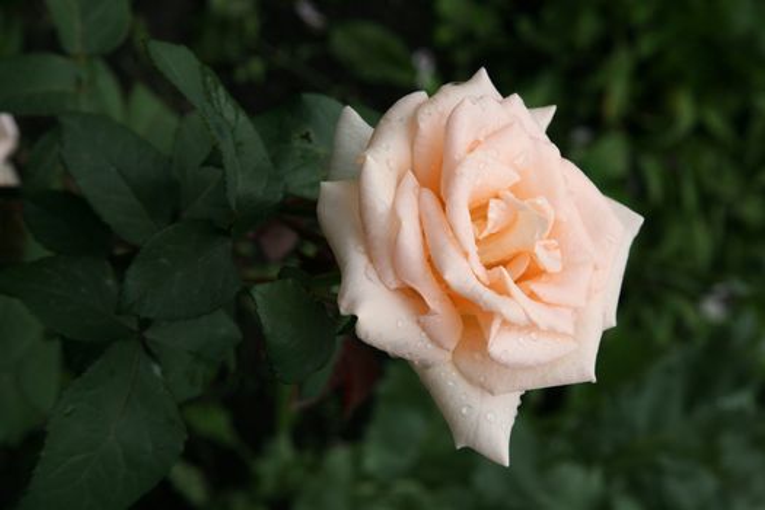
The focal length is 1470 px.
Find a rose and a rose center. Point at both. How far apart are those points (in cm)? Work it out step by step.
Rose: pixel (472, 251), depth ≈ 36.1 cm
Rose center: pixel (516, 235), depth ≈ 37.0 cm
Difference in the image plane ≈ 1.2 cm
Depth difference = 37.0 - 36.1 = 0.9 cm
Total distance = sqrt(difference in the image plane^2 + depth difference^2) = sqrt(1.2^2 + 0.9^2) = 1.5 cm
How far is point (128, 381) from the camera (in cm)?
42.0
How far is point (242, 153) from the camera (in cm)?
39.3
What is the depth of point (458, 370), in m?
0.377
